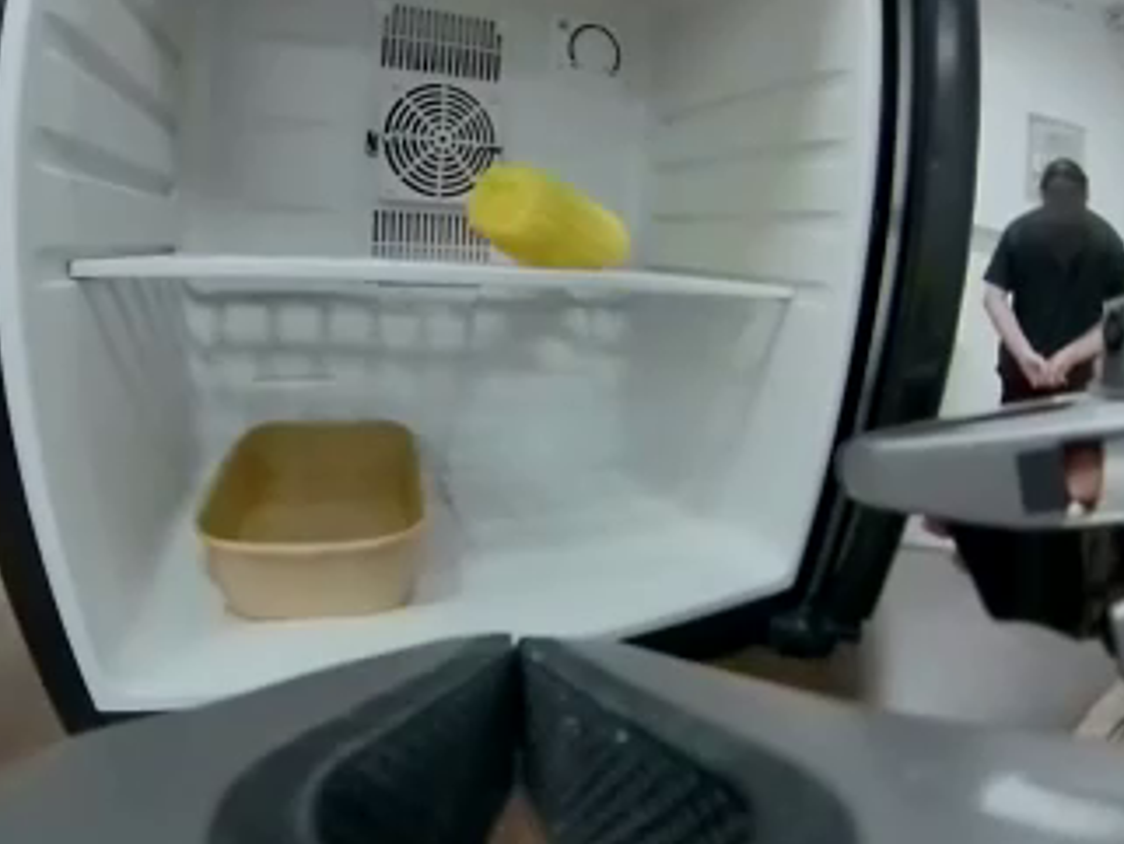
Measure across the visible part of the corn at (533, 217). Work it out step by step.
Physical size ≈ 9.2 cm
Edge pixels: (472, 187), (623, 262)
Apparent size = √((623 − 472)² + (262 − 187)²) = 169 px
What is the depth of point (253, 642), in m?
0.228
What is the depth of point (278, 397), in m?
0.378
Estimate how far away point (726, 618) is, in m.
0.295
